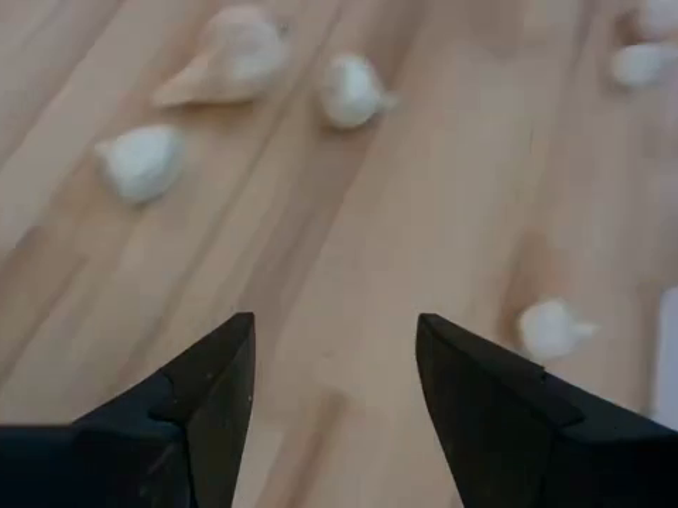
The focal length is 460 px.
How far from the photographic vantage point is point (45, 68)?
196mm

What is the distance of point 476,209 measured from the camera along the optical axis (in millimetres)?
277

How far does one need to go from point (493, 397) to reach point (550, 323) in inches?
7.87

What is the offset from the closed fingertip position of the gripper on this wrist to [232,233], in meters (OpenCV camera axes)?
(-0.052, -0.030, 0.104)

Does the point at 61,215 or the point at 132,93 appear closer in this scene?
the point at 61,215

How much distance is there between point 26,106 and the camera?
189 millimetres

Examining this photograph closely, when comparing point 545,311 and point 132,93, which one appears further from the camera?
point 545,311

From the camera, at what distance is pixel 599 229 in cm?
31.5

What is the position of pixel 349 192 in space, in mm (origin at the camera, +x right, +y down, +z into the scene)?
(5, -33, 245)

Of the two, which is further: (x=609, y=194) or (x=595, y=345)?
(x=609, y=194)

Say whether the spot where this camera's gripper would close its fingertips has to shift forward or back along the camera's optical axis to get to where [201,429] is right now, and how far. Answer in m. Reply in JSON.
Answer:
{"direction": "back", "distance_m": 0.047}

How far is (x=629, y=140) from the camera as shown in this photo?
1.146 feet

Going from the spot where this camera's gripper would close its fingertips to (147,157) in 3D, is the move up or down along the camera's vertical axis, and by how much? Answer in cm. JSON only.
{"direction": "up", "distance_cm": 6.0}

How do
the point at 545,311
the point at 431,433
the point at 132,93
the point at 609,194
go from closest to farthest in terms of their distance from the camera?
the point at 132,93, the point at 431,433, the point at 545,311, the point at 609,194

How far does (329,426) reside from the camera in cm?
21.1

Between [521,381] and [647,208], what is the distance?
330mm

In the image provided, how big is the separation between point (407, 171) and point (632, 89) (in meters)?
0.224

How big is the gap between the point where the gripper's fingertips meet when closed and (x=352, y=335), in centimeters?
11.9

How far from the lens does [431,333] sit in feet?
0.326

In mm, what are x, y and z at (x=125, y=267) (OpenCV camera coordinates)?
(-93, 6, 191)

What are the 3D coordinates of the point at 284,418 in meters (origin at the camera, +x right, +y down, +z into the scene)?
(-0.025, 0.074, 0.204)

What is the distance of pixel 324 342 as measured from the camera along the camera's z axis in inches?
8.66

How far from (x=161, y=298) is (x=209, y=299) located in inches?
0.82

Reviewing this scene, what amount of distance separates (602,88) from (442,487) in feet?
0.992

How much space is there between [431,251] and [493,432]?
186mm

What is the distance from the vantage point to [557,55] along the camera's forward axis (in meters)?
0.340

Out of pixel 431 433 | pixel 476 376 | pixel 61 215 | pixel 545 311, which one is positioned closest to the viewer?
pixel 476 376
